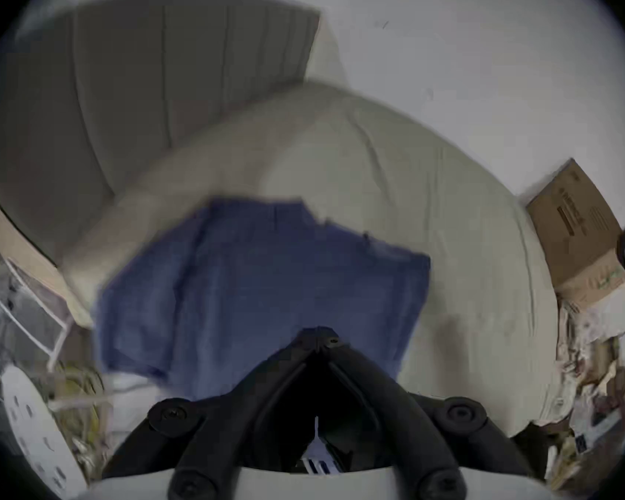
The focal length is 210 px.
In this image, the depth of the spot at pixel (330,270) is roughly 27.0cm.
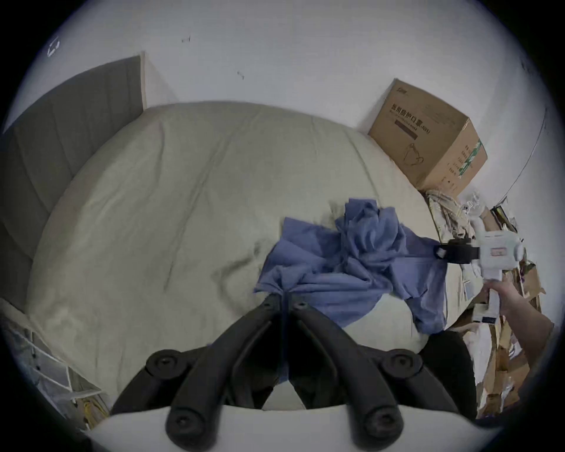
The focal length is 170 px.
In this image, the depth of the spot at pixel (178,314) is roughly 18.2cm.
